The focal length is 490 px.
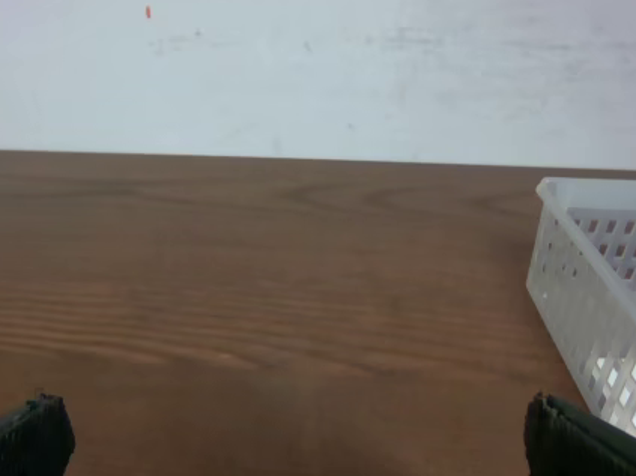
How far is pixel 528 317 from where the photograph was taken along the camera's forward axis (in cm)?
37.1

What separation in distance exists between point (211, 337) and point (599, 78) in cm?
49.0

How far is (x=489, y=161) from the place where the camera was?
594mm

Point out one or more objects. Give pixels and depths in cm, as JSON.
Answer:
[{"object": "pale wall", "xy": [304, 54], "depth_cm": 53.0}]

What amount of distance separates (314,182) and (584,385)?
13.16 inches

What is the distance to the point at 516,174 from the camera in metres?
0.59

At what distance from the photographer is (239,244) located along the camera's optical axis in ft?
1.44

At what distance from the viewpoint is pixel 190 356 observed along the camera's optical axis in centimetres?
32.0

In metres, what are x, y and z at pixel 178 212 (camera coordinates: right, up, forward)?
(-0.141, 0.026, 0.484)

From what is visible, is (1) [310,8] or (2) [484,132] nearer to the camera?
(1) [310,8]

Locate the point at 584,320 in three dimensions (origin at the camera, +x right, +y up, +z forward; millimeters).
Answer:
(161, -50, 303)

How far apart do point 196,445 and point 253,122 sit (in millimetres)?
397

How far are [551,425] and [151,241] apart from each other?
403 millimetres

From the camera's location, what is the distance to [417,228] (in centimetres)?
47.4

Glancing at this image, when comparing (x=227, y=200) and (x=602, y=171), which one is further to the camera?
(x=602, y=171)

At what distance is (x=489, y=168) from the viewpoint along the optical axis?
1.960ft

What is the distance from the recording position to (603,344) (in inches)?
10.99

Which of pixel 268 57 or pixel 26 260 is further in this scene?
pixel 268 57
